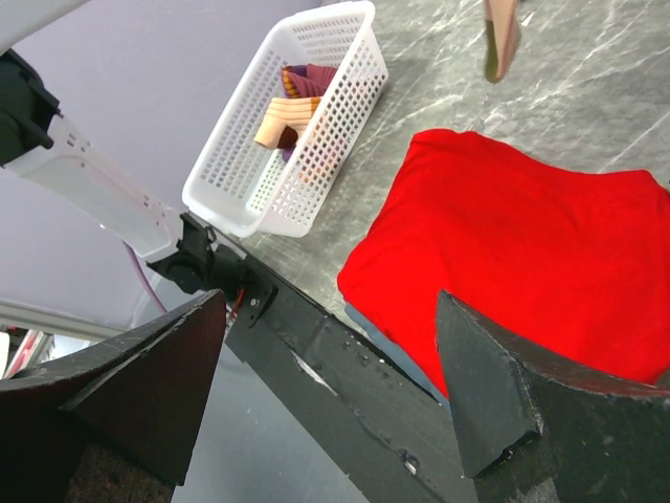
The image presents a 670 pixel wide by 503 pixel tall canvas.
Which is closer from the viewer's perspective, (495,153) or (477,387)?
(477,387)

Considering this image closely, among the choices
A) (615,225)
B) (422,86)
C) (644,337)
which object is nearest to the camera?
(644,337)

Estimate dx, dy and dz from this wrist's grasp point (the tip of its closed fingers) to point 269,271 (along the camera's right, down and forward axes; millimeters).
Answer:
(-105, 15, 468)

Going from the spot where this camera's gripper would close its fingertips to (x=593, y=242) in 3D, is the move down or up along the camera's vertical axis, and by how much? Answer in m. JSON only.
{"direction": "up", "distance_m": 0.024}

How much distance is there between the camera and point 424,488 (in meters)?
0.357

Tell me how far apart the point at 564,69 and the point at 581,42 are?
1.30 inches

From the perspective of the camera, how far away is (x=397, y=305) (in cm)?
39.5

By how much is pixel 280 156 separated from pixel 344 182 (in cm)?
19.1

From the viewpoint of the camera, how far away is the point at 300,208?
54.9 cm

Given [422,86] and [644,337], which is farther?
[422,86]

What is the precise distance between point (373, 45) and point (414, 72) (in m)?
0.079

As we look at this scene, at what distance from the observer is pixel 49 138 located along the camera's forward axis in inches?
14.93

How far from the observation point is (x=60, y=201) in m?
0.719

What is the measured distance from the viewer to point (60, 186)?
0.412 m

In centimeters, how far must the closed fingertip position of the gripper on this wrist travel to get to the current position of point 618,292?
23.9

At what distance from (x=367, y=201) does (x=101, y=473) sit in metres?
0.485

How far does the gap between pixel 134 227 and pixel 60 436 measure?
0.466m

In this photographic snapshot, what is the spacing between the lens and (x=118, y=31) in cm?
69.7

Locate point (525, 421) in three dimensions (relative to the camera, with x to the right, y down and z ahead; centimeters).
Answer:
(3.3, 3.1, 7.4)

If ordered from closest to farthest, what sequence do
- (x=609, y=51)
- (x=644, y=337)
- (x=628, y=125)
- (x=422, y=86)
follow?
(x=644, y=337) → (x=628, y=125) → (x=609, y=51) → (x=422, y=86)

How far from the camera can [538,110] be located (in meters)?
0.428

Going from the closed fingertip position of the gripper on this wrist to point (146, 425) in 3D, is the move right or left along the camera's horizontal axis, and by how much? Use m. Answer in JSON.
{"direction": "left", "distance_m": 0.038}

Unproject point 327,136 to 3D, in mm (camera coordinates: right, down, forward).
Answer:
(-21, -148, 542)

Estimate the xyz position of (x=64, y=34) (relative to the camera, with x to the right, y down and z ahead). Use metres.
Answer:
(-0.449, -0.346, 0.655)

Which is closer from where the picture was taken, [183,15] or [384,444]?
[384,444]

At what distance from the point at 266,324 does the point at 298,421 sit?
149 mm

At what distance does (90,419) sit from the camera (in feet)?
0.231
